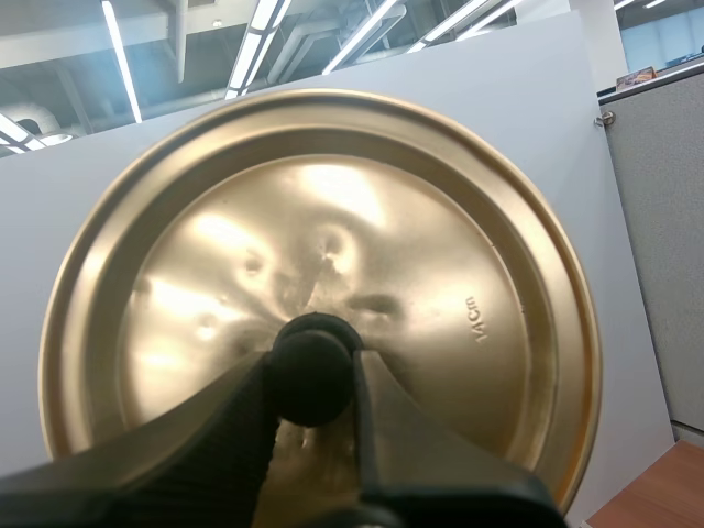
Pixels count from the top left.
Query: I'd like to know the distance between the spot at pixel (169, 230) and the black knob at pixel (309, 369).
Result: 8 centimeters
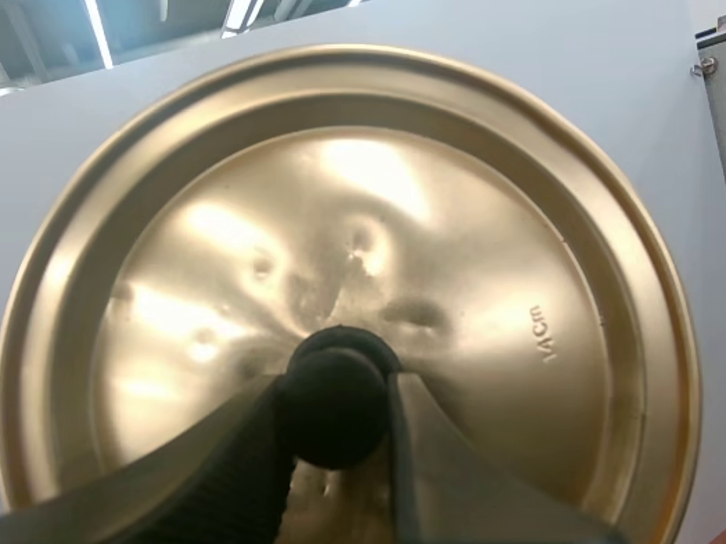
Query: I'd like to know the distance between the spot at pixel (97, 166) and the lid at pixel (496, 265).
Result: 11 centimeters
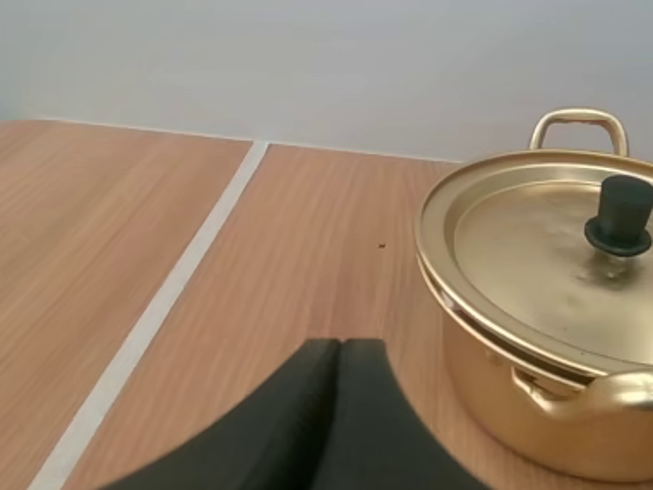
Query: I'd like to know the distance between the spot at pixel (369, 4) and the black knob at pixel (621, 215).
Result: 25 centimeters
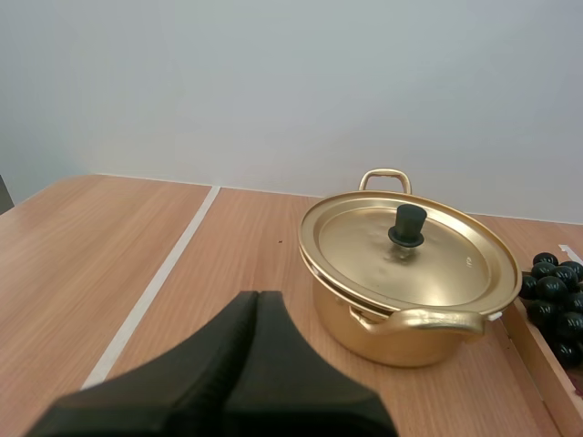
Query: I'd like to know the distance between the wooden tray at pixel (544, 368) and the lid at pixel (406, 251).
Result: 13 centimeters
